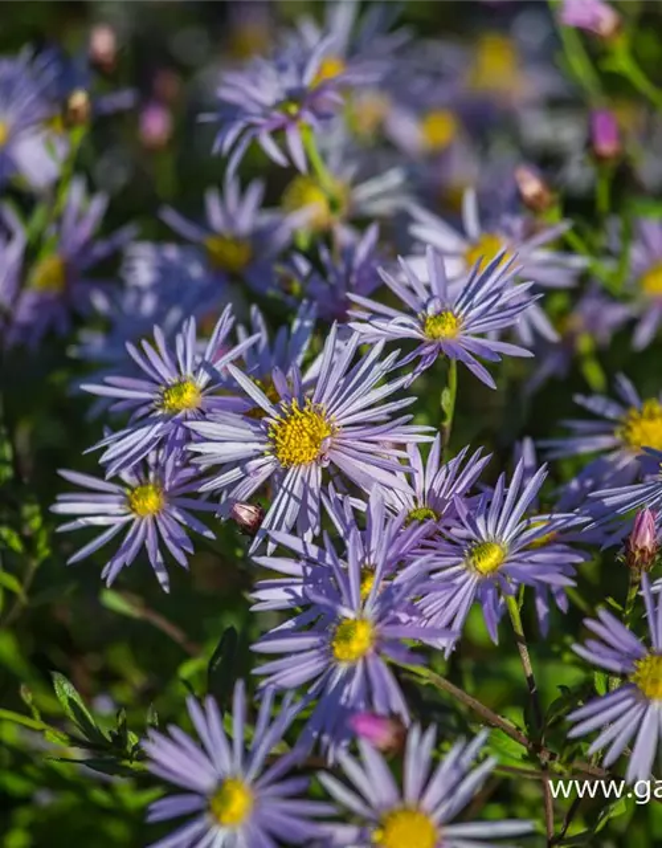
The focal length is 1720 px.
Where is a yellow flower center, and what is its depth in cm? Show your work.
Pixel: (299, 433)
Edge pixels: (281, 464), (317, 404)
Span in the image = sqrt((317 - 281)^2 + (464 - 404)^2) = 70 px
True span ≈ 1.2 cm
Distance from the camera = focal length * true span / span in the image = 1720 * 1.2 / 70 = 29.5 cm
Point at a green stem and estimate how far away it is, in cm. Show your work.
Pixel: (538, 709)
Edge pixels: (514, 595), (551, 844)
Span in the image = sqrt((551 - 514)^2 + (844 - 595)^2) = 252 px
True span ≈ 3.9 cm
Distance from the camera = focal length * true span / span in the image = 1720 * 3.9 / 252 = 26.6 cm
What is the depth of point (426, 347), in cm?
28.8
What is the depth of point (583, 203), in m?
0.427
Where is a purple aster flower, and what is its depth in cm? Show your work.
Pixel: (310, 436)
Edge pixels: (204, 486), (408, 378)
Span in the image = sqrt((408 - 204)^2 + (486 - 378)^2) = 231 px
True span ≈ 3.8 cm
Distance from the camera = focal length * true span / span in the image = 1720 * 3.8 / 231 = 28.3 cm
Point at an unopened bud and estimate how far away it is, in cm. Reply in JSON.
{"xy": [642, 542], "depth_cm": 26.7}
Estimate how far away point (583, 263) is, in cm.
35.5
